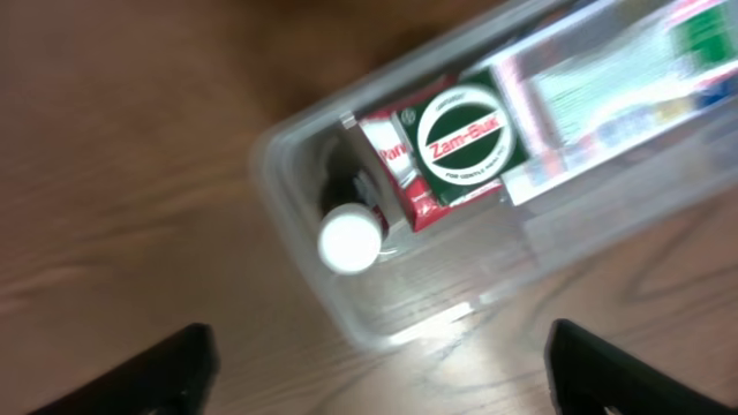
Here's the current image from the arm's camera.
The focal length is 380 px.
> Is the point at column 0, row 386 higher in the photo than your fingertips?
No.
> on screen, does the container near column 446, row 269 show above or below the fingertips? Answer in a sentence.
In the image, the container near column 446, row 269 is above the fingertips.
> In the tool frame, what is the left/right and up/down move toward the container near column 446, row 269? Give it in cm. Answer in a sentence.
It's 6.2cm right and 10.7cm down in the gripper's frame.
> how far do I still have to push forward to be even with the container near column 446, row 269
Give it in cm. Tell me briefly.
Roughly 18.3cm.
